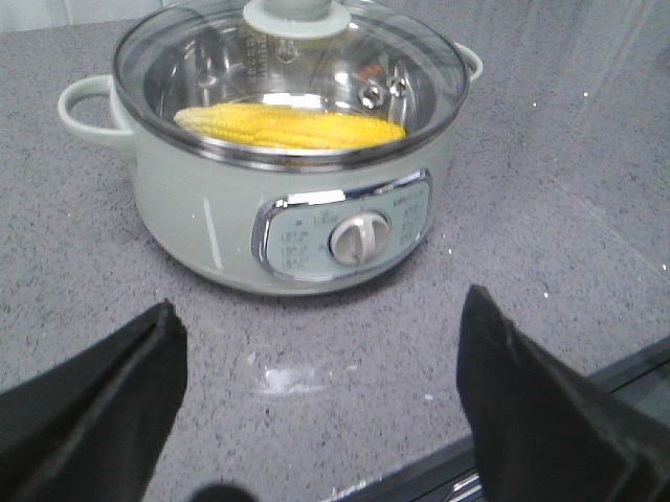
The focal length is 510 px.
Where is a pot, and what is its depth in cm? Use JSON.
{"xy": [270, 220], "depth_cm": 29.6}
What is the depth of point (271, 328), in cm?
36.2
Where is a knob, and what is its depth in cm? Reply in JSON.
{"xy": [359, 240], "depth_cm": 30.3}
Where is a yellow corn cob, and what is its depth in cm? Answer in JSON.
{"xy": [257, 124], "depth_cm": 37.6}
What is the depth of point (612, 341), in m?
0.378
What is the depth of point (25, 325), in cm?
35.1
